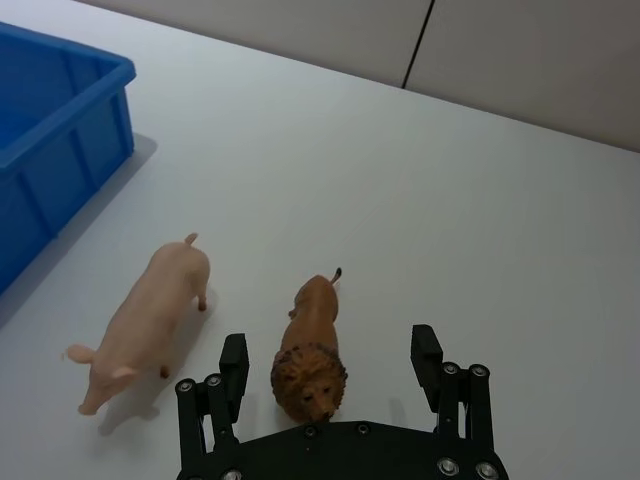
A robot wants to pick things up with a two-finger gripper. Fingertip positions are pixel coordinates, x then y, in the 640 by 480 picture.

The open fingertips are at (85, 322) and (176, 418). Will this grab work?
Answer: Yes

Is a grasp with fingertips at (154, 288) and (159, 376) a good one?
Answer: No

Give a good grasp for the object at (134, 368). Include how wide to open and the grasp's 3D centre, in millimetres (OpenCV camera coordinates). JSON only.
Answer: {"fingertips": [[110, 315], [203, 343]], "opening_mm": 52, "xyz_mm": [-84, 47, 206]}

